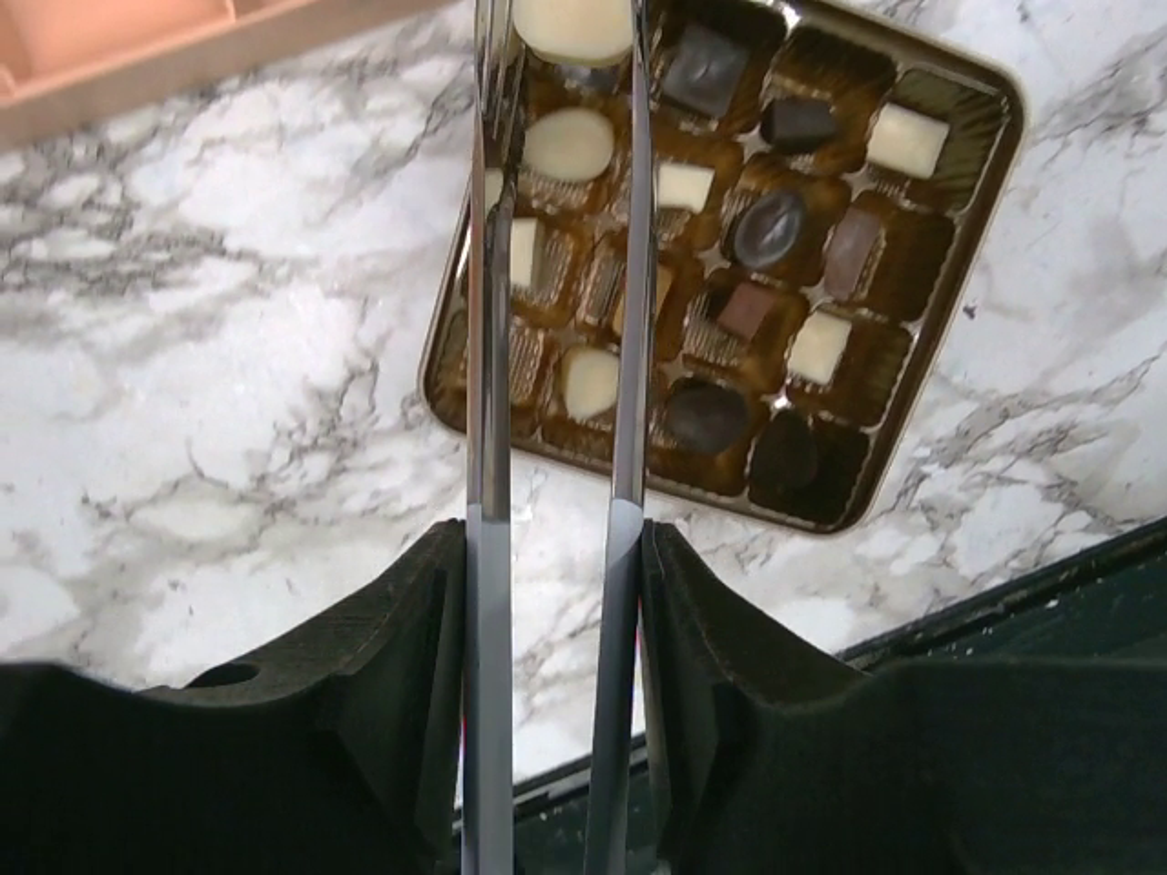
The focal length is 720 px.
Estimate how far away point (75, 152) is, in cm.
28.7
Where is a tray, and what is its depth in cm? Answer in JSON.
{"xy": [812, 50], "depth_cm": 25.3}
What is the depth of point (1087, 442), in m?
0.344
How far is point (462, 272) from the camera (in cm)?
25.4
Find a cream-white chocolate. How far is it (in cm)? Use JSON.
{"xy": [905, 144], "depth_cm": 28.5}
